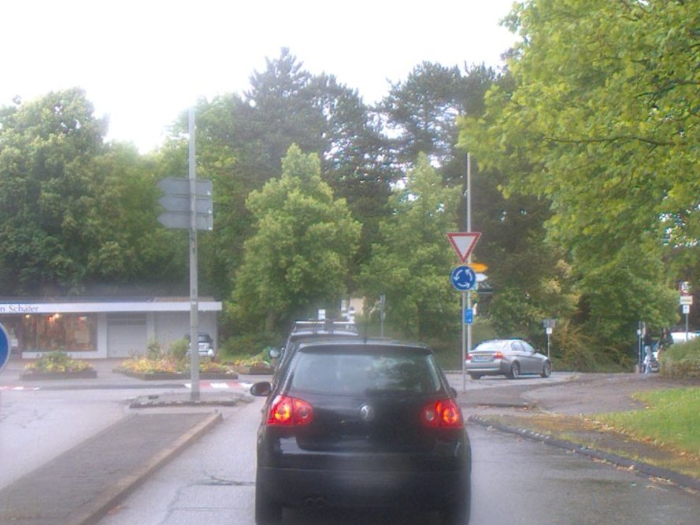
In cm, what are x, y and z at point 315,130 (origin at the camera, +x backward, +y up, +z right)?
(-7599, 747, -206)

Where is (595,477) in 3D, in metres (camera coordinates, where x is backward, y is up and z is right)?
(-13.92, -2.25, 2.70)

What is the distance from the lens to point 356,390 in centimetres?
962

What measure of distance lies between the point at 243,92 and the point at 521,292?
19.6 meters

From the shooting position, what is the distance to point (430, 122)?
77.3 metres

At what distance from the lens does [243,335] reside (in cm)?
7499

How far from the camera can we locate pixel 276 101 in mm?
75439

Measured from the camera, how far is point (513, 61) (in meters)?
20.1

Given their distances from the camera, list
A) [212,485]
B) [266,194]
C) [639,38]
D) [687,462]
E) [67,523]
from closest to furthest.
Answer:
[67,523], [212,485], [687,462], [639,38], [266,194]

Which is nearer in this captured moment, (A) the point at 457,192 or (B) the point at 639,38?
(B) the point at 639,38

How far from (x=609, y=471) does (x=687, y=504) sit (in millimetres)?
2763

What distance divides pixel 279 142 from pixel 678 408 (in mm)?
51934

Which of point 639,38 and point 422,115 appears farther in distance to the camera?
point 422,115

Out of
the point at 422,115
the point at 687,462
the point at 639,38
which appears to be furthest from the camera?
the point at 422,115

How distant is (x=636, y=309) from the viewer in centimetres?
7768

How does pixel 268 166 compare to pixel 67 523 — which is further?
pixel 268 166

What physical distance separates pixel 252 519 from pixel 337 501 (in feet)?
3.60

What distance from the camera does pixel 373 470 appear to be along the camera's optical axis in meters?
9.44

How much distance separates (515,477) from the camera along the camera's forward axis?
13.9m

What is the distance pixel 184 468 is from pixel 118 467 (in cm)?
108

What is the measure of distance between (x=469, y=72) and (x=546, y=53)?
5925 centimetres

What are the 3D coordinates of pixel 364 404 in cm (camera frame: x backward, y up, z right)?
(-951, -102, 11)

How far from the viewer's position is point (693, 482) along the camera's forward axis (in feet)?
44.2
